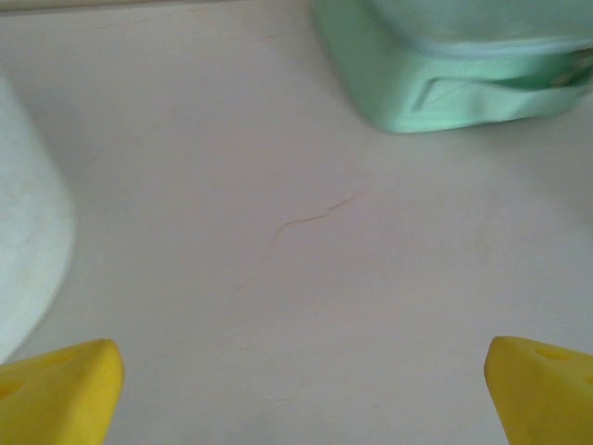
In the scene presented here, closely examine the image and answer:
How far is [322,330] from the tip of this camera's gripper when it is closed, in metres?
0.143

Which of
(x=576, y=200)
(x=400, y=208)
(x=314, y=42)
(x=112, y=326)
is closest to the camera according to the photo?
(x=112, y=326)

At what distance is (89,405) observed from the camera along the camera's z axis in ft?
0.266

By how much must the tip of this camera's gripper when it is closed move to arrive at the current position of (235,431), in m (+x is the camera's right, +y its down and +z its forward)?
(-0.035, 0.080, 0.105)

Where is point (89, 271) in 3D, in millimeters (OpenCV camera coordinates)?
(-135, 32, 235)

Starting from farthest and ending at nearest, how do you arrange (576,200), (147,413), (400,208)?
(576,200), (400,208), (147,413)

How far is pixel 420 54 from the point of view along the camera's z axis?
26.0 cm

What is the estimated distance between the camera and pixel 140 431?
19.4 centimetres

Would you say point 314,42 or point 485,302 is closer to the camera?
point 485,302

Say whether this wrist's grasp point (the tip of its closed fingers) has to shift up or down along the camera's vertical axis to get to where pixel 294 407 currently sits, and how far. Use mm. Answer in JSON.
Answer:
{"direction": "down", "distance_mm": 72}

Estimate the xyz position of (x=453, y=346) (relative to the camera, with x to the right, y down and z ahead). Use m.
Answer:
(0.102, 0.081, 0.236)

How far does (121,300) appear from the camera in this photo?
0.228 metres

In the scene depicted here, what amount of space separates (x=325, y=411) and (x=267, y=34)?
35.4 centimetres

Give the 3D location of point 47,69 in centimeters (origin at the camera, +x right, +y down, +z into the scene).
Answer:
(-22.2, -13.5, 32.1)

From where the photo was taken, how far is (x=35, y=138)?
0.669ft

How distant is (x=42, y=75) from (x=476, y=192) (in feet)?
1.277

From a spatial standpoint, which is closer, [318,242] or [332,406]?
[332,406]

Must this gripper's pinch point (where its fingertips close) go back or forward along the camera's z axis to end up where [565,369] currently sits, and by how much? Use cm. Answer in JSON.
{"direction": "back", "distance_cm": 2.2}

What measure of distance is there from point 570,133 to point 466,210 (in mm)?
166

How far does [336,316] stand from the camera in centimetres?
23.7

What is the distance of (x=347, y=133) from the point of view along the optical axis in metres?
0.321

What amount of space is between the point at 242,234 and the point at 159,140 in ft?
0.360

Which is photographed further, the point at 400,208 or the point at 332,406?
the point at 400,208

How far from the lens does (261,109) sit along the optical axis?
0.324 meters

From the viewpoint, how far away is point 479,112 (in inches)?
11.97

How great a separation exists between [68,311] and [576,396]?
247 mm

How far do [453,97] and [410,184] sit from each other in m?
0.077
